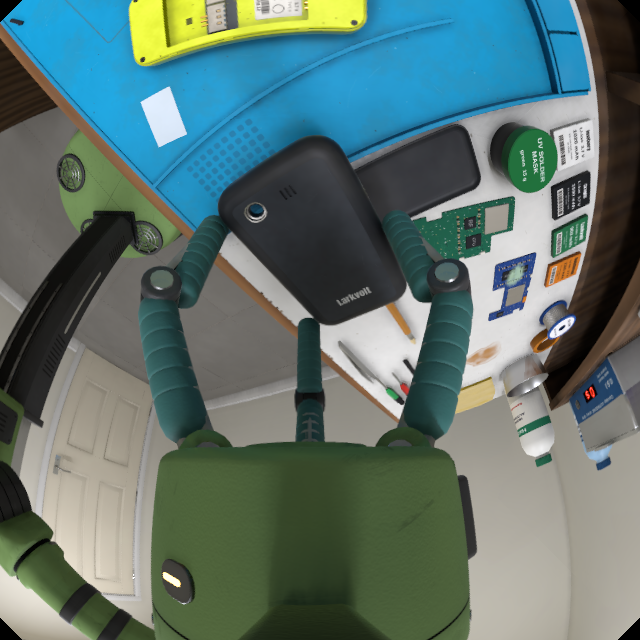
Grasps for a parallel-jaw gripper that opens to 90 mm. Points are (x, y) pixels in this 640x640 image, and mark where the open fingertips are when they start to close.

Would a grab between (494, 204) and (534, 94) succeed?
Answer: Yes

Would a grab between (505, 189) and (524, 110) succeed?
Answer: Yes

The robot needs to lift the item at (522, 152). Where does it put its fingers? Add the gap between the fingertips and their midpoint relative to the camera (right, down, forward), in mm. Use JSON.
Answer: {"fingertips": [[500, 192], [534, 110]], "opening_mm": 65, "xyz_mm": [126, -107, 109]}

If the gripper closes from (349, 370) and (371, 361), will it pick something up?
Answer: Yes

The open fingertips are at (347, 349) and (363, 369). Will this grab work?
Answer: No

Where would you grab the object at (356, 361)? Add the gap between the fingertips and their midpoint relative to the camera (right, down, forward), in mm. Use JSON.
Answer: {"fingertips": [[349, 370], [372, 362]], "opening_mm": 31, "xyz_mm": [48, 55, 306]}

